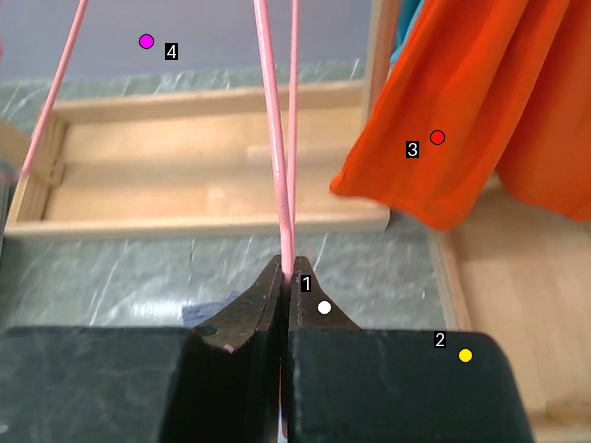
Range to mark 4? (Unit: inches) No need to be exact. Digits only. 25
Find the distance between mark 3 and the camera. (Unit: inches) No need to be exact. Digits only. 11
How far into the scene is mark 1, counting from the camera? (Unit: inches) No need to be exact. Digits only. 4
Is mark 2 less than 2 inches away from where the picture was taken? Yes
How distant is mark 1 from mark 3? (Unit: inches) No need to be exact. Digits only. 9
